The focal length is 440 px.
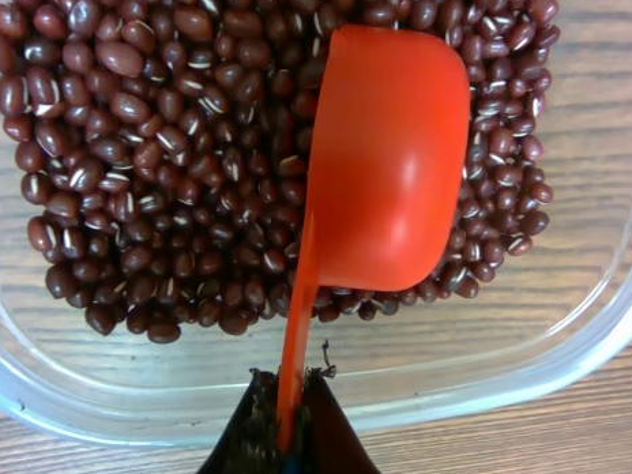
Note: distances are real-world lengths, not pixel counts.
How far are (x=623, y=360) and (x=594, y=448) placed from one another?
61 mm

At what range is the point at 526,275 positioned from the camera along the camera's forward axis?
0.190m

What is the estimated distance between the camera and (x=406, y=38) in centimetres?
9.1

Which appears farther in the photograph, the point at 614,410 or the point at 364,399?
the point at 614,410

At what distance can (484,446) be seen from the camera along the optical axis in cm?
23.0

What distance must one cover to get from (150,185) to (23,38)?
3.9 cm

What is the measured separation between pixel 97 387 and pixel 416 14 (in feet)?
0.568

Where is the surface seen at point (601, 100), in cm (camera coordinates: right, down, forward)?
(10.4, -5.0, 16.4)

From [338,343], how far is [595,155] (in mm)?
125

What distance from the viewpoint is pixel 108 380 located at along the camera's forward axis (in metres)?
0.174

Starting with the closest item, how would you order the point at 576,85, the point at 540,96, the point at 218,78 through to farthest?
the point at 218,78
the point at 540,96
the point at 576,85

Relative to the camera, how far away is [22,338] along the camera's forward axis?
16.0 cm

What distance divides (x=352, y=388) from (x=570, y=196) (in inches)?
4.76

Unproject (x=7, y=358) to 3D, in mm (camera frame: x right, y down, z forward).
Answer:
(-61, 24, 85)

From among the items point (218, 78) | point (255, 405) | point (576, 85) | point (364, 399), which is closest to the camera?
point (255, 405)

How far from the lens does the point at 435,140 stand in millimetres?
88

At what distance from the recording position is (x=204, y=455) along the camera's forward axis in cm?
19.9

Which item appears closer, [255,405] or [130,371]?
[255,405]

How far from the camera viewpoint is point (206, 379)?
0.597 feet

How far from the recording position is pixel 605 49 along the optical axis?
0.513 ft

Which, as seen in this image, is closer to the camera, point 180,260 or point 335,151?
point 335,151

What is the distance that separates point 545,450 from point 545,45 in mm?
217

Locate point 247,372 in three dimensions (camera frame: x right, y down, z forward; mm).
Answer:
(-29, 57, 184)
